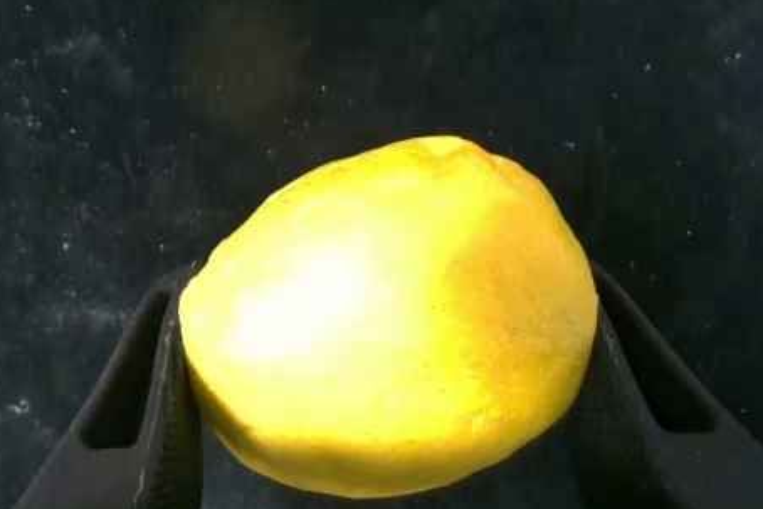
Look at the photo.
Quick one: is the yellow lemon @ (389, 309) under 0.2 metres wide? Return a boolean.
true
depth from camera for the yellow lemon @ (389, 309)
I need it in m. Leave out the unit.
0.078
